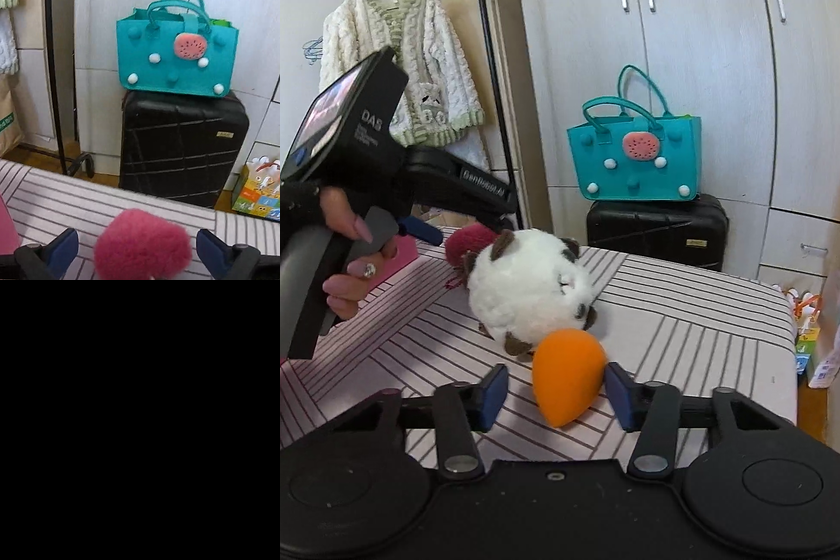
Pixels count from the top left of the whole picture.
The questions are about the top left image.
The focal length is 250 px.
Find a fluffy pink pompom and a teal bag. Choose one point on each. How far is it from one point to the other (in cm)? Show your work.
Fluffy pink pompom: pixel (142, 247), depth: about 14.8 cm
Teal bag: pixel (175, 57), depth: about 56.4 cm
Offset in the image plane: about 34.8 cm
Depth offset = 56.4 - 14.8 = 41.6 cm
Straight-line distance = sqrt(offset in the image plane^2 + depth offset^2) = sqrt(34.8^2 + 41.6^2) = 54.2 cm
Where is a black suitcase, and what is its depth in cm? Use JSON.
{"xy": [180, 149], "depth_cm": 69.3}
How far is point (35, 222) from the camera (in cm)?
19.4
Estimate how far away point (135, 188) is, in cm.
81.9
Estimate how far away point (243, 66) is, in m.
0.71
